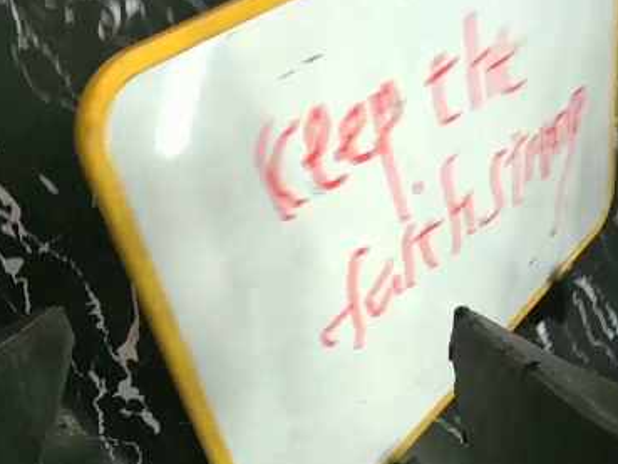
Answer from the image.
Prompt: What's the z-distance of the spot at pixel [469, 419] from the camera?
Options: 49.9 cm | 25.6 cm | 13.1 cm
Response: 13.1 cm

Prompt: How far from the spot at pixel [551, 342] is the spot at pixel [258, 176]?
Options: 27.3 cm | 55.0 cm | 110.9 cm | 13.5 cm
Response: 27.3 cm

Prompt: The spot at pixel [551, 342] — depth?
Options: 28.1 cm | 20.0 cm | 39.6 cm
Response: 39.6 cm

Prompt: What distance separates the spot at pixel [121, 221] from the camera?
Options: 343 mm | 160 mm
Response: 160 mm

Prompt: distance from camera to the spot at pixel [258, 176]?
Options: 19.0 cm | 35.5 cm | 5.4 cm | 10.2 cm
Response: 19.0 cm

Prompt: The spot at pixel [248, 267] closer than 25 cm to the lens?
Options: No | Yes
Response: Yes

